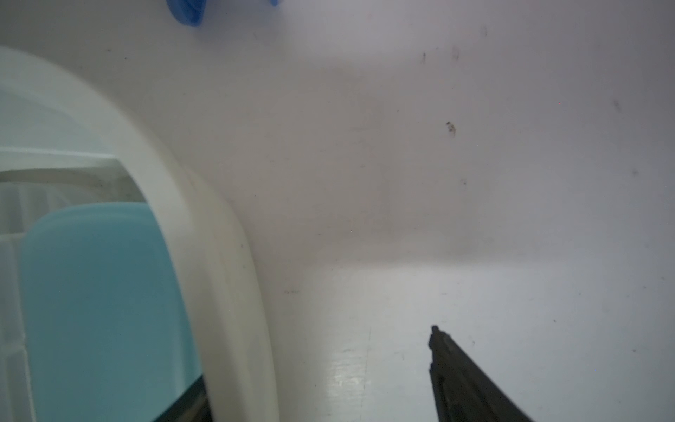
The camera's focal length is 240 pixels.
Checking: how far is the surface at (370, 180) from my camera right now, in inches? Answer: Approx. 5.1 in
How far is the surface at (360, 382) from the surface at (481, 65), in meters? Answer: Approx. 0.178 m
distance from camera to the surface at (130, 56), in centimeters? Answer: Approx. 12.5 cm
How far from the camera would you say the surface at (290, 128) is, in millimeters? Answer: Approx. 129 mm
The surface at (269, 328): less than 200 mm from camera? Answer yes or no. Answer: Yes
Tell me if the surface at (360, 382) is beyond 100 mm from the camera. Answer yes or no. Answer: Yes
